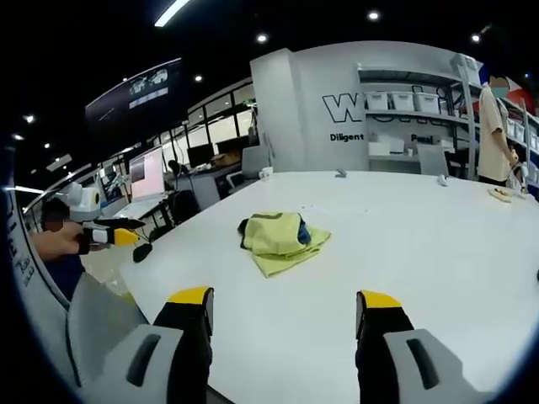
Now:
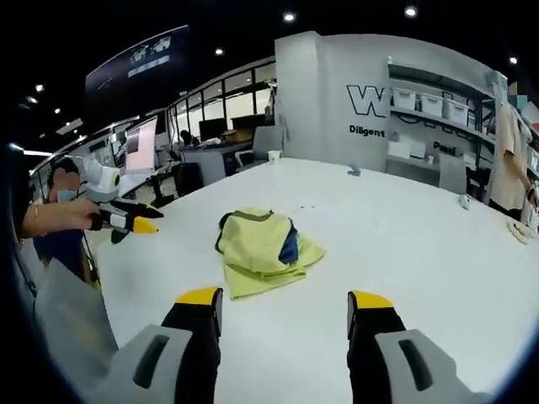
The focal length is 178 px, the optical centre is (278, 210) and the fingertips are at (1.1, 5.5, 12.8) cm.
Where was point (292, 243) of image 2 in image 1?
[304, 231]
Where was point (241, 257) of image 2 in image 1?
[268, 245]
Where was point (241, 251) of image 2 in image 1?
[267, 241]
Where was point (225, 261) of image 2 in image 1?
[253, 253]
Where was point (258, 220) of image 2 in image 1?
[273, 218]
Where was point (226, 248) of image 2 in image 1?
[253, 242]
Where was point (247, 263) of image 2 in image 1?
[273, 248]
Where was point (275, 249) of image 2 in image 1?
[294, 234]
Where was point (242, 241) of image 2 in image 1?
[266, 233]
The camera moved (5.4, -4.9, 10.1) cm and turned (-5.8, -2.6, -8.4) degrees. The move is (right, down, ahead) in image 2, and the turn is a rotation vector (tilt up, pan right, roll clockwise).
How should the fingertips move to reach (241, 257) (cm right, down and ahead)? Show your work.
In image 1: (268, 245)
Lens distortion: small
Without the rotation = (268, 245) rotated by (5.8, 2.6, 8.4) degrees = (273, 225)
Parallax in x = 273 − 241 = 32 px
Pixels from centre = 273 − 278 = -5 px
Depth = (focal length × move right − pixels from centre × move ahead) ÷ parallax = (178 × 5.4 − (-5) × 10.1) ÷ 32 = (961.2 − (-50.5)) ÷ 32 = 1011.7 ÷ 32 = 31.6 cm
Right of the camera ≈ -6.8 cm
Down from the camera ≈ 8.8 cm
From the fingertips = (right, down, depth) − fingertips = (-6.8, 8.8, 31.6) − (1.1, 5.5, 12.8) = (-7.9, 3.3, 18.8) cm
Would the fingertips close on that exact spot? no
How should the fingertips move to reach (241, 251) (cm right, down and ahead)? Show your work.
In image 1: (267, 241)
Lens distortion: small
Without the rotation = (267, 241) rotated by (5.8, 2.6, 8.4) degrees = (272, 221)
Parallax in x = 272 − 241 = 31 px
Pixels from centre = 272 − 278 = -6 px
Depth = (focal length × move right − pixels from centre × move ahead) ÷ parallax = (178 × 5.4 − (-6) × 10.1) ÷ 31 = (961.2 − (-60.6)) ÷ 31 = 1021.8 ÷ 31 = 33.0 cm
Right of the camera ≈ -7.0 cm
Down from the camera ≈ 7.8 cm
From the fingertips = (right, down, depth) − fingertips = (-7.0, 7.8, 33.0) − (1.1, 5.5, 12.8) = (-8.1, 2.3, 20.2) cm
Would the fingertips close on that exact spot? no
